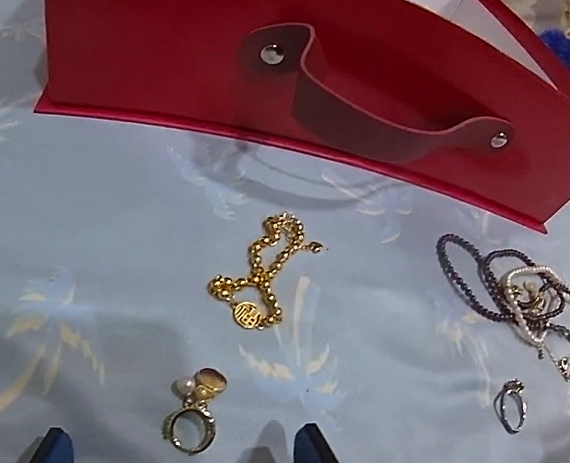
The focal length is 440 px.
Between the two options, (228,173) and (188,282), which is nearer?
(188,282)

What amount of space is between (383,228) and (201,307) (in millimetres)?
101

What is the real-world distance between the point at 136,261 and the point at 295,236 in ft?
0.215

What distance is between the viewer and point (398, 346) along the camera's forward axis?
0.549 ft

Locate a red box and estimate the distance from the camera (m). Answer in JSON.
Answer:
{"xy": [218, 25], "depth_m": 0.164}

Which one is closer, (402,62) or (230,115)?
(402,62)

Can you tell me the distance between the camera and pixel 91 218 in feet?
0.496

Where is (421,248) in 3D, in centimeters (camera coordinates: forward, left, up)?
(20.9, -6.7, -0.6)

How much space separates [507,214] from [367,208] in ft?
0.403

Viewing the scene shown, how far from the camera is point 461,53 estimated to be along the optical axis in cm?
17.7

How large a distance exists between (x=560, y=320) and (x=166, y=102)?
0.821 ft

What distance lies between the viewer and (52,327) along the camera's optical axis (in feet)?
0.397

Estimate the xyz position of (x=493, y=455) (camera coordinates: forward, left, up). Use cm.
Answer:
(15.6, -9.5, -8.7)

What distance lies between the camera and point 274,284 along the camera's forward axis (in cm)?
16.2

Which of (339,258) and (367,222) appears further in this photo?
(367,222)

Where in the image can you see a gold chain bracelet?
(258, 281)

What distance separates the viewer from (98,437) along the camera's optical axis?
4.21 inches

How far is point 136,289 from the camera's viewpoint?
0.461ft

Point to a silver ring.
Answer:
[508, 406]

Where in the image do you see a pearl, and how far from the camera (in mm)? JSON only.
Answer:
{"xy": [191, 417], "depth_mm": 121}

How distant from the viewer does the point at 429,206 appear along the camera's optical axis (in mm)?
233
